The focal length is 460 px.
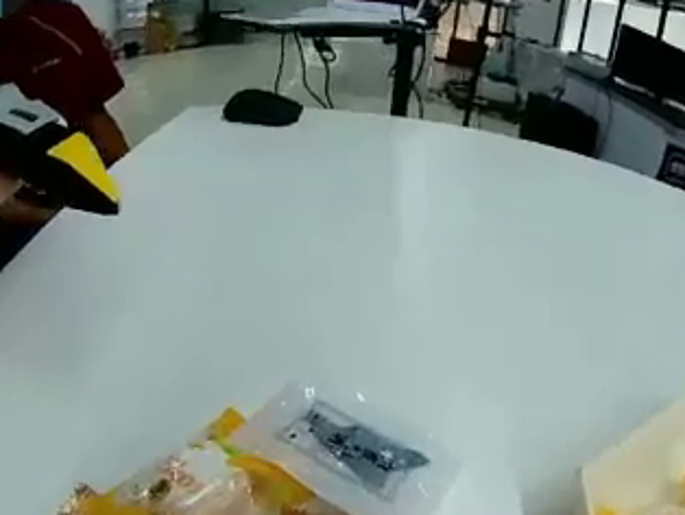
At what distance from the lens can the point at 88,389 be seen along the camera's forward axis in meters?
0.181

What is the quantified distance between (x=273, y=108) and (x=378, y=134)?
126mm

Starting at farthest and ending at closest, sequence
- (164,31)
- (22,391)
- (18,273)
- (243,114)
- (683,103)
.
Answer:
1. (164,31)
2. (683,103)
3. (243,114)
4. (18,273)
5. (22,391)

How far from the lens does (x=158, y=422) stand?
17.0 centimetres

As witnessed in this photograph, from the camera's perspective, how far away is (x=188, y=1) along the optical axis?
15.257ft

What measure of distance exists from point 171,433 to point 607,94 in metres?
2.555

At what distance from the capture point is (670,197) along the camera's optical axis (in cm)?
54.1

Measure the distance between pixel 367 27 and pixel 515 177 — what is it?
375 millimetres

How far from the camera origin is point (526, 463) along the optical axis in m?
0.168

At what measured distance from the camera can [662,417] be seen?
0.508 ft

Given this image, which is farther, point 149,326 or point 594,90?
point 594,90

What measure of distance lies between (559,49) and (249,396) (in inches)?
201.55

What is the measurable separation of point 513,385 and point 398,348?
0.199 ft

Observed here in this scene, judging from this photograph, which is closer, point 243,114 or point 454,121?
point 243,114

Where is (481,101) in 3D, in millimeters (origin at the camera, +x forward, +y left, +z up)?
(3807, -1212, 1428)

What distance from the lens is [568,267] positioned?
312 millimetres

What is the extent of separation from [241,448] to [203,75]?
4.483 m

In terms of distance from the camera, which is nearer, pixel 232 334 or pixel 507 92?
pixel 232 334

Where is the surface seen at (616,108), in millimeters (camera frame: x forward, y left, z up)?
(1957, -1366, 830)

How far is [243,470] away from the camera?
0.455ft

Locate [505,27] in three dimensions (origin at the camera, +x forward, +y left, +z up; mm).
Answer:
(3930, -1567, 2338)

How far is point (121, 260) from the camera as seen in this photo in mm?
269

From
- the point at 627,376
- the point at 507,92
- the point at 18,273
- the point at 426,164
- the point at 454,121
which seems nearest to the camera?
the point at 627,376
